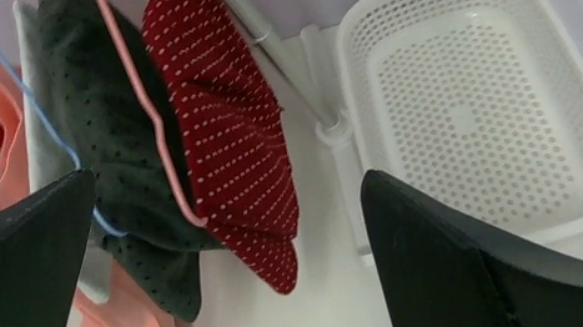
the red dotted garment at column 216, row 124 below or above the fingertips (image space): above
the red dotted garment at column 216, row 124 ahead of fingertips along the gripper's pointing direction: 16.9 centimeters
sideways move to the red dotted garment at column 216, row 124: 1.0 centimeters left
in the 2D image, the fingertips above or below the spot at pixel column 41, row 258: above
